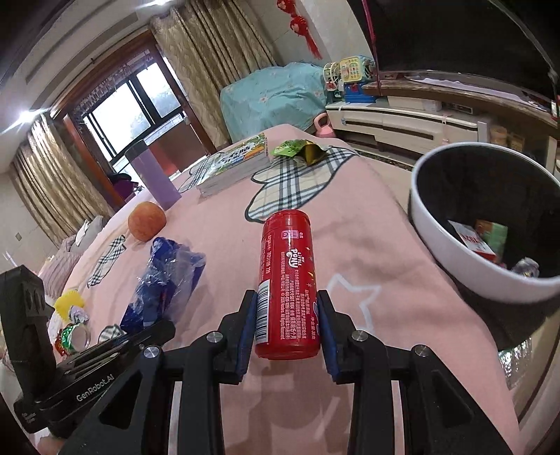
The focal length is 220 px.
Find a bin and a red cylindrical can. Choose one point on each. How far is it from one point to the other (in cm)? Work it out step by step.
Bin: at (463, 182), depth ≈ 19.6 cm
Red cylindrical can: at (286, 334), depth ≈ 9.0 cm
Difference in the image plane ≈ 25.6 cm
Depth difference = 19.6 − 9.0 = 10.6 cm
Straight-line distance = √(difference in the image plane² + depth difference²) = √(25.6² + 10.6²) = 27.7 cm
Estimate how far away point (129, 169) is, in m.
2.902
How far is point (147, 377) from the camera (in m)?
0.050
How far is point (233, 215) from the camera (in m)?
0.314
